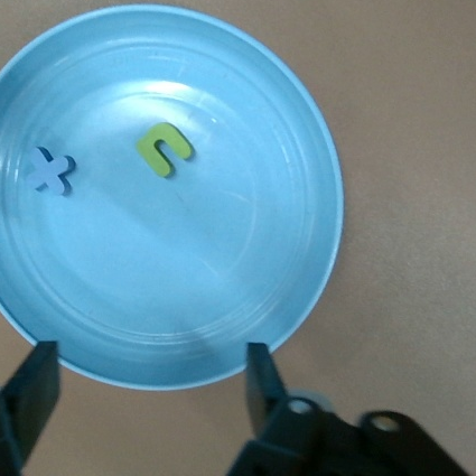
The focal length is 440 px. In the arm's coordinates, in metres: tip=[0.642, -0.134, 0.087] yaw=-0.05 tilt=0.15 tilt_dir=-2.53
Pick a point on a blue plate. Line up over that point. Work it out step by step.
Blue plate: pixel (154, 273)
Spot straight below the gripper: (177, 293)
Gap right in the picture ≈ -0.014 m
Gap up in the picture ≈ 0.011 m
Picture right, in the arm's axes = (cos(yaw), sin(yaw)) = (cos(-0.05), sin(-0.05)) = (0.999, -0.050)
Picture up, in the arm's axes = (-sin(yaw), cos(yaw)) = (0.050, 0.999)
Move = gap right × picture right + gap up × picture up = -0.014 × (0.999, -0.050) + 0.011 × (0.050, 0.999) = (-0.013, 0.012) m
Target = tip + move = (0.642, -0.134) + (-0.013, 0.012) = (0.629, -0.122) m
Length of the move = √((-0.013)² + 0.012²) = 0.018 m
Already lined up (within 0.02 m)? 0.018 < 0.02, so yes
